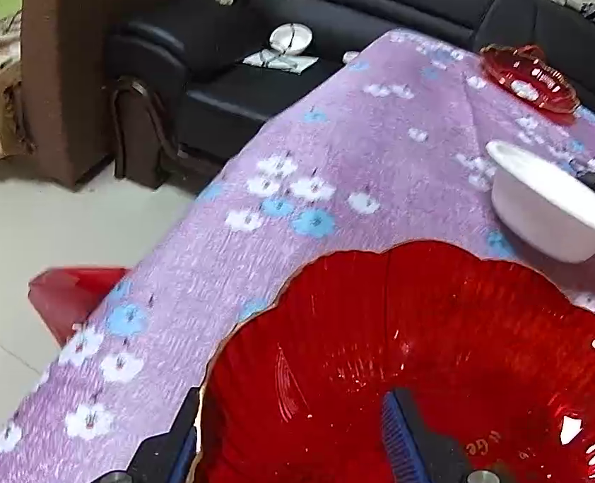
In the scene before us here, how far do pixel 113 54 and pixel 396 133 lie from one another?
42.54 inches

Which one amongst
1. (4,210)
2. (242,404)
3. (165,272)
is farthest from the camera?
(4,210)

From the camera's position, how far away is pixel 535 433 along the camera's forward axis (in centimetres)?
16.2

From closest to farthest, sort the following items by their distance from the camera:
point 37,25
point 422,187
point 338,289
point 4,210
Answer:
1. point 338,289
2. point 422,187
3. point 37,25
4. point 4,210

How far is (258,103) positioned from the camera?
1.094 metres

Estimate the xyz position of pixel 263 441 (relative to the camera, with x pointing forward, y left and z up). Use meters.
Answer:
(0.122, 0.010, -0.061)

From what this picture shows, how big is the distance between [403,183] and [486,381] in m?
0.175

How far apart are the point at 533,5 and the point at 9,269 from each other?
73.39 inches

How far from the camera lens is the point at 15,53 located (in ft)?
3.799

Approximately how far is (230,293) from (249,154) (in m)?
0.127

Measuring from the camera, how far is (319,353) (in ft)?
0.473

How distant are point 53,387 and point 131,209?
1241 millimetres

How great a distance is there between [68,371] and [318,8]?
1.445 m

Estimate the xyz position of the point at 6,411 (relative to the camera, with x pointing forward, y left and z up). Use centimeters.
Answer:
(80.2, 69.7, -38.4)

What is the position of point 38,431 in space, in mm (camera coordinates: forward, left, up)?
(149, 112, -78)

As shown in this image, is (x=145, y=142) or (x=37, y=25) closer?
(x=37, y=25)

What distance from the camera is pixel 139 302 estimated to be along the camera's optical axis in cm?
20.5

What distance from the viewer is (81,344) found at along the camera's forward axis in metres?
0.184

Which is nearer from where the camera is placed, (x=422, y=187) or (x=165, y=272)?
(x=165, y=272)

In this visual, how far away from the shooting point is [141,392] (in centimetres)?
17.0

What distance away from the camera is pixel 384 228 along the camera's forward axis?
274mm

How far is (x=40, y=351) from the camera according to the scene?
0.931 metres

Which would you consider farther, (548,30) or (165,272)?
(548,30)
